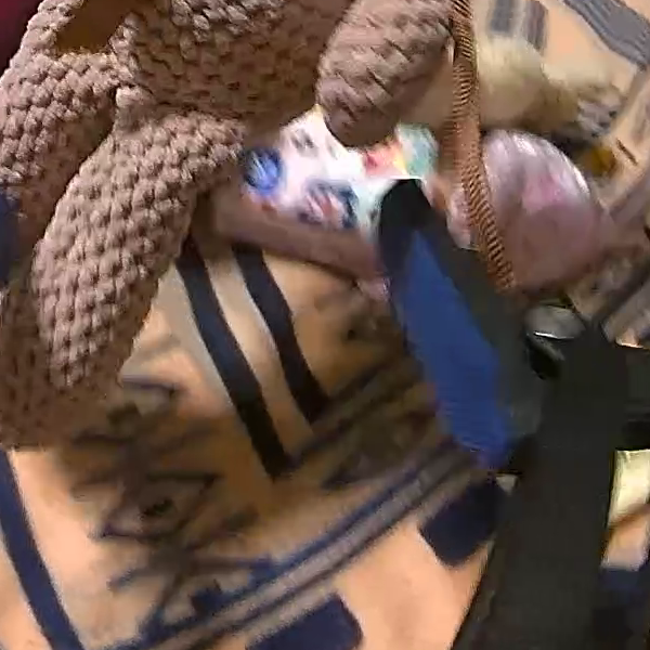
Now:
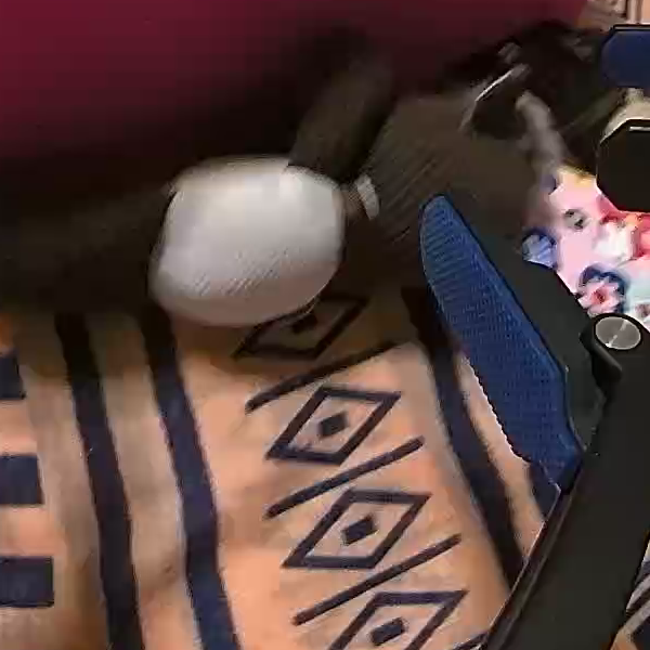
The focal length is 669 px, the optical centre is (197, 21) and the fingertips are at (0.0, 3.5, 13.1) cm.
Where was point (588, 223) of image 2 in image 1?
[318, 146]
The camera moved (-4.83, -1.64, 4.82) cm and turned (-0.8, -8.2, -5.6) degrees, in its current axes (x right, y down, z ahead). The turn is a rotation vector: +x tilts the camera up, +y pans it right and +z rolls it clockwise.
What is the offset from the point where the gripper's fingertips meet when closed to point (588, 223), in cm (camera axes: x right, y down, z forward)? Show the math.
In image 1: (318, 146)
Lens distortion: too large to triangulate
Depth by eye ≈ 17.6 cm
Right of the camera ≈ 12.2 cm
Down from the camera ≈ 6.3 cm
Offset = (right, down, depth) − fingertips = (12.2, 6.3, 17.6) − (0.0, 3.5, 13.1) = (12.2, 2.8, 4.5) cm
Between the fingers? no
